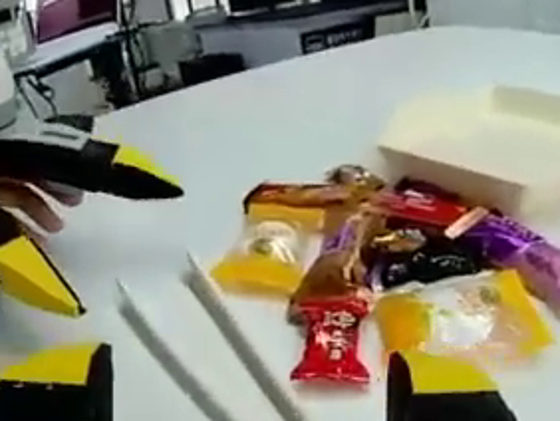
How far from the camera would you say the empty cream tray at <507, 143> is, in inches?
12.5 in.
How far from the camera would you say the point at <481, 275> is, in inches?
7.6 in.
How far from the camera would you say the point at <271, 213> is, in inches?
10.5 in.
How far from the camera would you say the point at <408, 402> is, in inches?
3.5 in.
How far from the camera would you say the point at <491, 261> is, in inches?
7.7 in.
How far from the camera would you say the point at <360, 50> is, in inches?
33.1 in.
